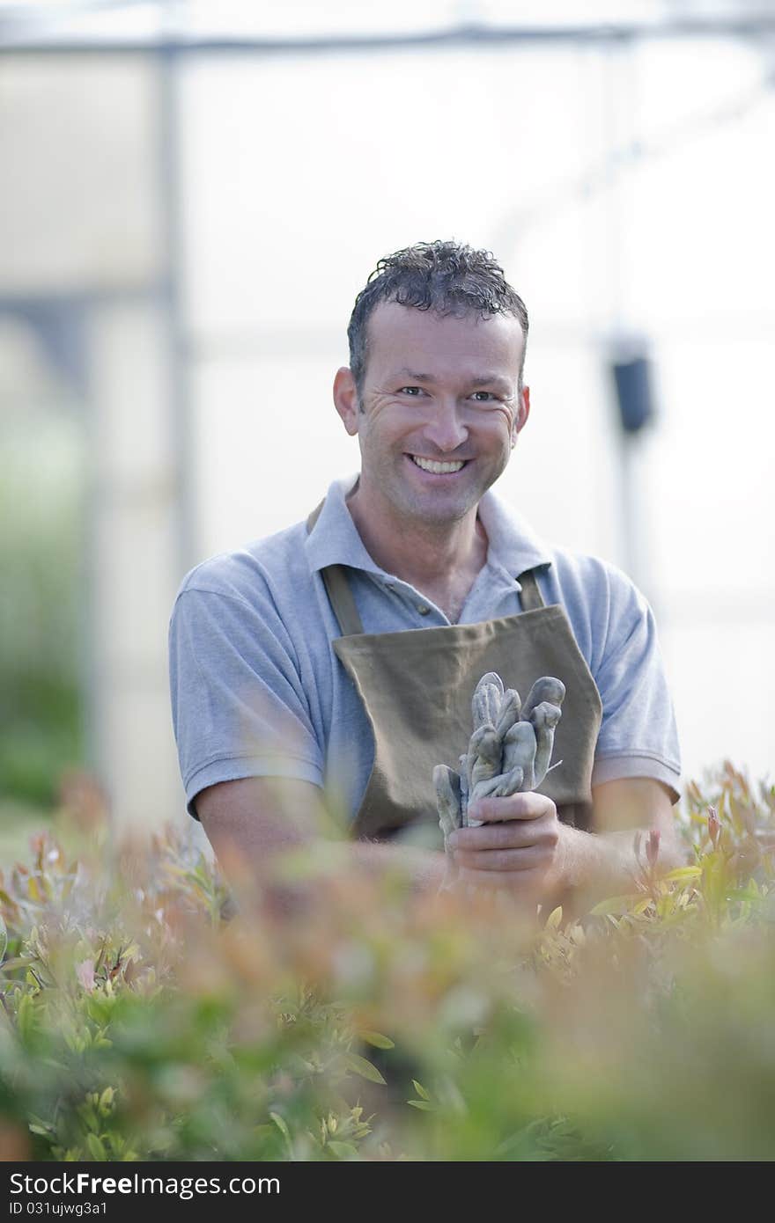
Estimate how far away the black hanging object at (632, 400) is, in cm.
887.8
